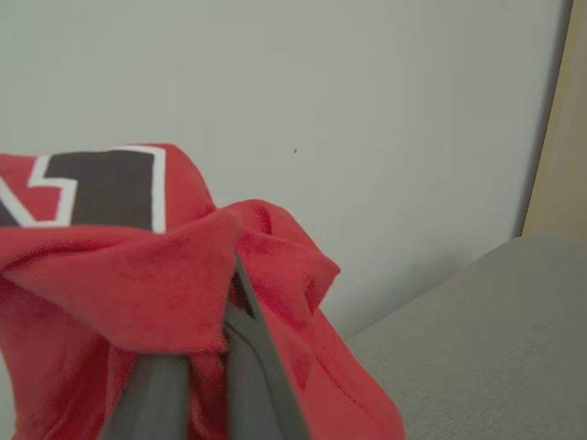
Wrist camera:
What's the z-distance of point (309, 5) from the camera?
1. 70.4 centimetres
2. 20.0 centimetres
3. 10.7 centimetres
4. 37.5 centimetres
4
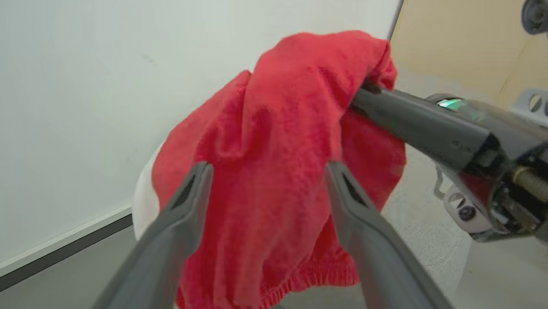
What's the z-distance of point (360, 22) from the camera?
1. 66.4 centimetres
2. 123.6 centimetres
2
